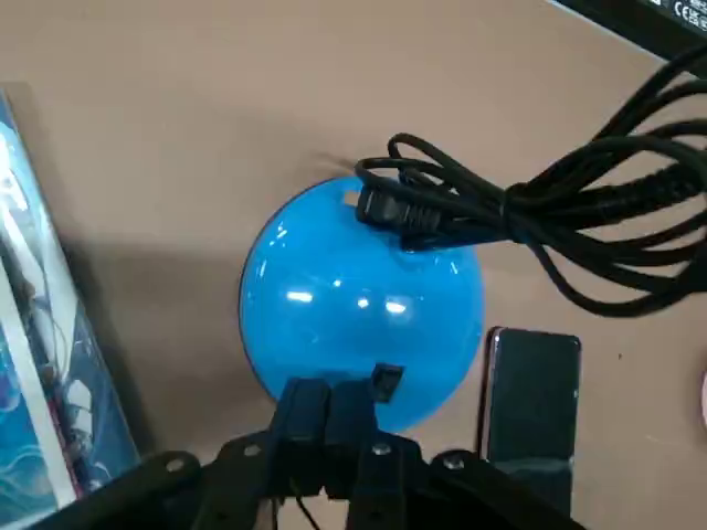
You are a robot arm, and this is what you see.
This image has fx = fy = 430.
1. Quick one: depth of point (225, 20) in mm?
210 mm
2. Point (17, 192) vs point (682, 428), which is nearer the lens?
point (17, 192)
3. Compute the depth of point (492, 144) in camera coordinates. In mm, please.
272 mm
4. Find the distance between point (491, 320) and the camera. In mm, please.
267 mm
5. Nearer to camera: point (97, 260), or point (545, 393)?
point (97, 260)
